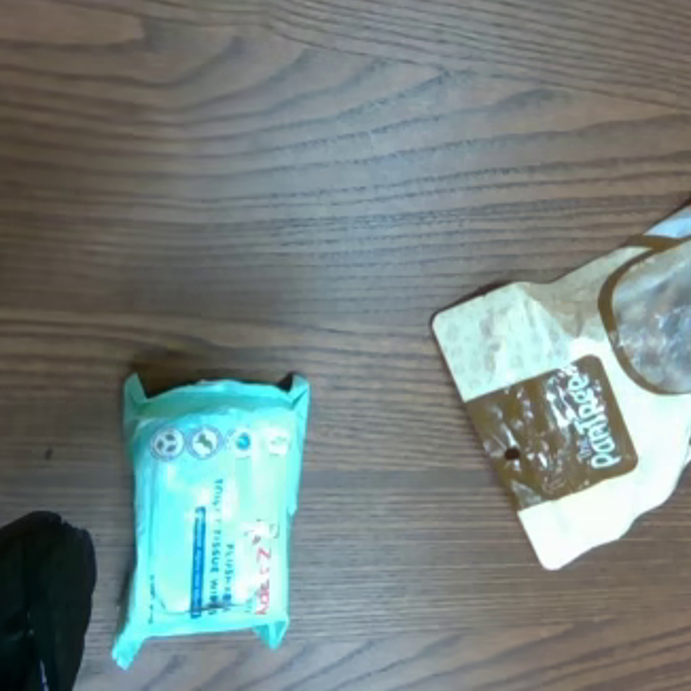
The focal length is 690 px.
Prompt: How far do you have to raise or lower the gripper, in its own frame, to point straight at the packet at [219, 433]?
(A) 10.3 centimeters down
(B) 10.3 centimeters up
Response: (A)

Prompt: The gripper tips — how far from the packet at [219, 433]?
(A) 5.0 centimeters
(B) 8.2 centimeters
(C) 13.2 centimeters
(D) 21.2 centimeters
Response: (D)

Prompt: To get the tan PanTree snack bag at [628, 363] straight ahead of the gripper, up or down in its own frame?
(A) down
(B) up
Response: (A)

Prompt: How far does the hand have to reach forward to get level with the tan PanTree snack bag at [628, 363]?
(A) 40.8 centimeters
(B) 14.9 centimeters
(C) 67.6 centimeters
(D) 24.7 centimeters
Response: (D)

